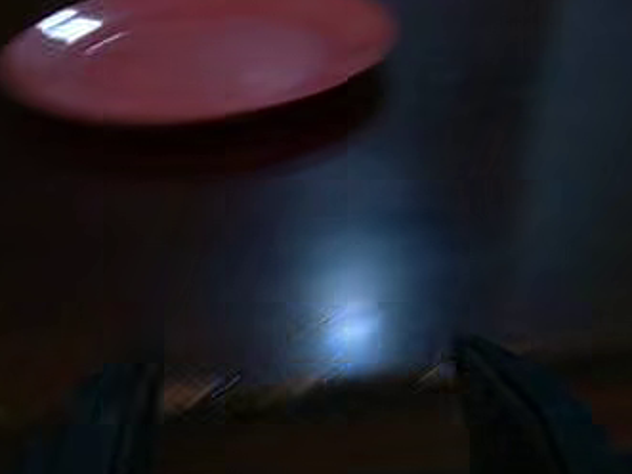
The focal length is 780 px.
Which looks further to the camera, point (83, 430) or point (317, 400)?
point (317, 400)

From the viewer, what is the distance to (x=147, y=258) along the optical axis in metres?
0.271

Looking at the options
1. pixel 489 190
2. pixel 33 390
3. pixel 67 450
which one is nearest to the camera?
pixel 67 450

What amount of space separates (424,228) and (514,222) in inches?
1.29

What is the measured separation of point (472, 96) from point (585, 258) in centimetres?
13.4

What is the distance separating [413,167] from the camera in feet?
1.075

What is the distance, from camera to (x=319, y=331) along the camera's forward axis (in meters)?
0.241

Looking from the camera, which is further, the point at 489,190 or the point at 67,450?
the point at 489,190

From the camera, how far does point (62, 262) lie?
269 millimetres

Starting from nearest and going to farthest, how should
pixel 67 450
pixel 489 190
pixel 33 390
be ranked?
pixel 67 450 → pixel 33 390 → pixel 489 190

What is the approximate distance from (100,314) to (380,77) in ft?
0.722

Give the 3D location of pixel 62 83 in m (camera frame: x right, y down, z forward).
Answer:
(-0.130, -0.079, 0.389)

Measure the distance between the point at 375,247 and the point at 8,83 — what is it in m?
0.220

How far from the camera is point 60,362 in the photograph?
0.227 metres

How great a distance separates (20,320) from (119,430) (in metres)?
0.179

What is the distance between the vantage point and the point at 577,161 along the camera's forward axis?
0.332 meters

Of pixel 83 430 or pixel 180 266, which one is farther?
pixel 180 266

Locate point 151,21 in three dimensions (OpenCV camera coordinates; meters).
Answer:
(-0.101, -0.132, 0.472)

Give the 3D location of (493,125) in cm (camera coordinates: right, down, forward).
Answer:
(7.8, -5.0, 35.9)

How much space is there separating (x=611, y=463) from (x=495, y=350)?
0.024 m

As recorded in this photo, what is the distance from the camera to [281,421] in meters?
0.231

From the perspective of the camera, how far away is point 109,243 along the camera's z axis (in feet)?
0.914

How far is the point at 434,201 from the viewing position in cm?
30.4
